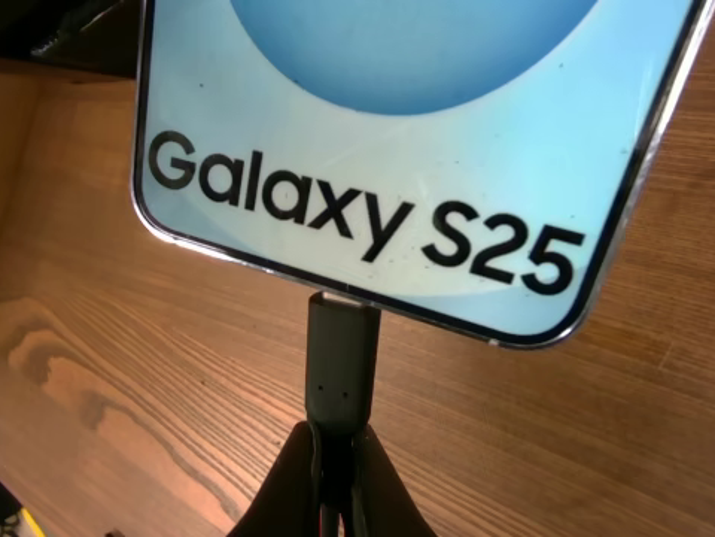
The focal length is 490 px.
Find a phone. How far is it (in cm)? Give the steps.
Position in the image: (396, 146)
Endpoints: (134, 173), (645, 173)
Span in the image = 645 - 134 = 511 px
Real span ≈ 7.0 cm
Distance from the camera = focal length × real span / span in the image = 490 × 7.0 / 511 = 6.7 cm
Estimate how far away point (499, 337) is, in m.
0.063
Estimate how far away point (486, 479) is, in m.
0.331
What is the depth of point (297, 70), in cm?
6.5
